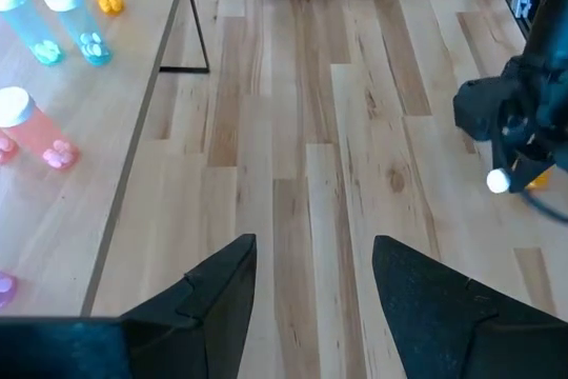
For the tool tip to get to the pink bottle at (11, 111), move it 18.2 cm to the left, 3.2 cm up and 11.4 cm forward.
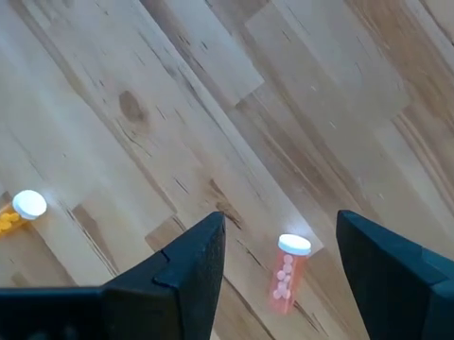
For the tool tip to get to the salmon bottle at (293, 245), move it 2.0 cm to the right, 9.0 cm down and 11.8 cm forward.
